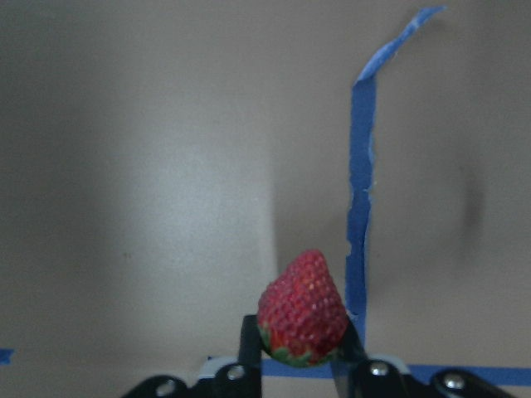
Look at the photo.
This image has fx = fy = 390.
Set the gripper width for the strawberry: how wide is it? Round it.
about 3 centimetres
